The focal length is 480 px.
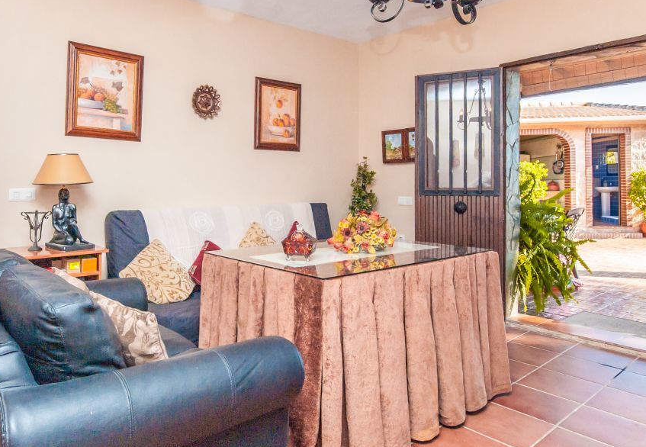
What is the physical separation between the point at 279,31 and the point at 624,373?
4.02 metres

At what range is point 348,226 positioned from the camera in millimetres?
2869

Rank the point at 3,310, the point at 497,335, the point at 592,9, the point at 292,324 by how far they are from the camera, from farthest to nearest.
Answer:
the point at 592,9 → the point at 497,335 → the point at 292,324 → the point at 3,310

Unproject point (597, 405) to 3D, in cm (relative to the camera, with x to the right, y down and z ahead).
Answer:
(148, 98, 295)

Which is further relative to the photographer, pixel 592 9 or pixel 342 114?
pixel 342 114

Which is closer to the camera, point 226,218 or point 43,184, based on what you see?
point 43,184

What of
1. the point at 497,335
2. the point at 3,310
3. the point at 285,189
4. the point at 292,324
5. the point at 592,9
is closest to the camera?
the point at 3,310

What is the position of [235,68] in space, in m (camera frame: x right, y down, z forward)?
(-0.85, -1.50, 4.49)

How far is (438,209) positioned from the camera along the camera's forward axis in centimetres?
469

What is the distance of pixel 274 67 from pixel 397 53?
140 cm

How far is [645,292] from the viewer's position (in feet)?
18.8

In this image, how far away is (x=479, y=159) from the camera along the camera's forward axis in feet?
14.5

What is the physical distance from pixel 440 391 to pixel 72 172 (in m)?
2.62

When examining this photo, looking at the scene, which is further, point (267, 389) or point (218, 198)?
point (218, 198)

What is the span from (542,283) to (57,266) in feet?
13.3

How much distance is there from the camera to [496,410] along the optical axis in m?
2.82

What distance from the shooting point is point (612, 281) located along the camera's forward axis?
6.31m

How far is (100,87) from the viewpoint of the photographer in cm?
359

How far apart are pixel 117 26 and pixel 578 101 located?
11.1 meters

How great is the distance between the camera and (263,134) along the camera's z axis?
4.77m

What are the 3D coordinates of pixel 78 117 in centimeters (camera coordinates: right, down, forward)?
(-190, -82, 350)

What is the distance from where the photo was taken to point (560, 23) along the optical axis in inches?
161

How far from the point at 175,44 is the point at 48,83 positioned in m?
1.16
